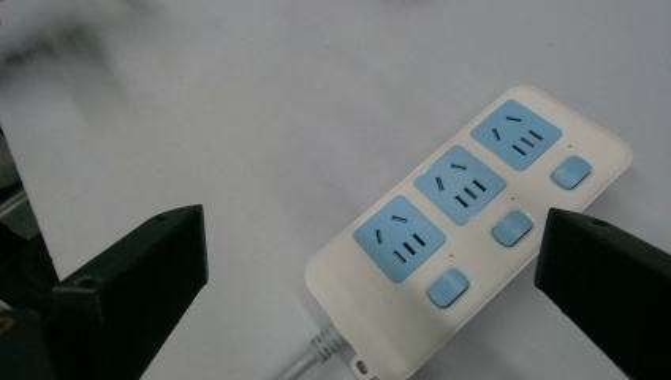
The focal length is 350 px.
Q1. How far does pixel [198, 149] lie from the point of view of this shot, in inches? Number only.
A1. 10.2

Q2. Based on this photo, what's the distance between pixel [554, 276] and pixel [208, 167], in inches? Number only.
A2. 8.8

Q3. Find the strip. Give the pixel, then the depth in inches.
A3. [466, 230], 6.5 inches

